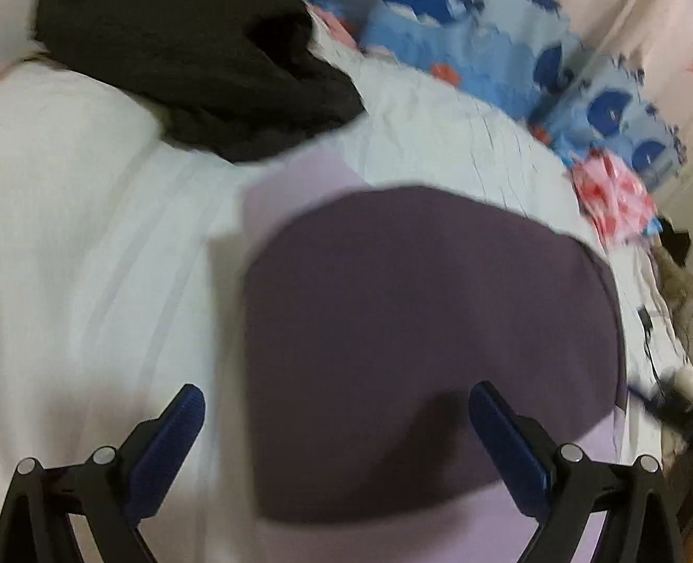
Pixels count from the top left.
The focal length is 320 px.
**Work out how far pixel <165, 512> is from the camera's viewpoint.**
It's 5.8 in away.

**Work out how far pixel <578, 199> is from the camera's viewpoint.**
It's 27.2 in away.

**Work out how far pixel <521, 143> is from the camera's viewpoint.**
It's 27.9 in away.

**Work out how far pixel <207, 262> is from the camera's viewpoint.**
It's 10.8 in away.

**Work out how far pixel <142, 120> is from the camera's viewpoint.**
It's 11.4 in away.

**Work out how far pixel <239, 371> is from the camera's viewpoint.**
It's 9.0 in away.

